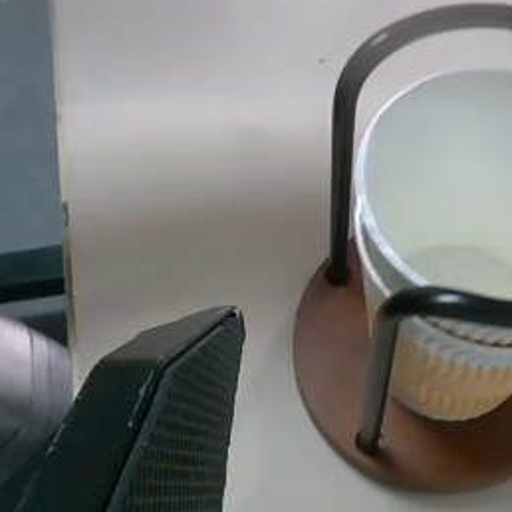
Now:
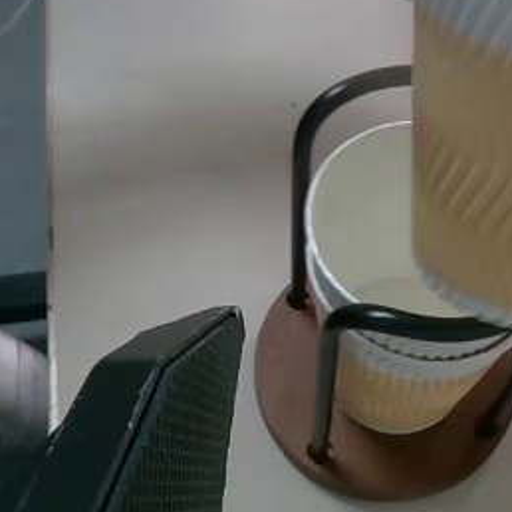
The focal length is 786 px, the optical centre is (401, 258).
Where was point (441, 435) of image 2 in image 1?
[498, 421]
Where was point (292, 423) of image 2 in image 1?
[337, 411]
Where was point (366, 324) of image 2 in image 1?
[429, 310]
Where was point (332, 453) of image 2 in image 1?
[383, 444]
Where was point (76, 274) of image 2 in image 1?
[95, 255]
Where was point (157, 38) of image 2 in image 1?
out of view
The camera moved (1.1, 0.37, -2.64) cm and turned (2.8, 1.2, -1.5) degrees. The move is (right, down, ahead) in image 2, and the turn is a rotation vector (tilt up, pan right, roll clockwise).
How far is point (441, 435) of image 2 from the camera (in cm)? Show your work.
In image 1: (498, 421)
Lens distortion: small
Corrected for the turn = (498, 421) rotated by (-2.8, -1.2, 1.5) degrees = (478, 463)
Disparity in x = 478 - 441 = 37 px
Pixels from centre = 478 - 401 = 77 px
Depth = (focal length * move right - pixels from centre * move ahead) / disparity = (786 * 1.1 - 77 * (-2.64)) / 37 = (864.6 - (-203.28)) / 37 = 1067.88 / 37 = 28.9 cm
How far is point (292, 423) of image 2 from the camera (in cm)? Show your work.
In image 1: (337, 411)
Lens distortion: small
Corrected for the turn = (337, 411) rotated by (-2.8, -1.2, 1.5) degrees = (315, 450)
Disparity in y = 450 - 423 = 27 px
Pixels from centre = 450 - 258 = 192 px
Depth = (focal length * move down - pixels from centre * move ahead) / disparity = (786 * 0.37 - 192 * (-2.64)) / 27 = (290.82 - (-506.88)) / 27 = 797.7 / 27 = 29.5 cm
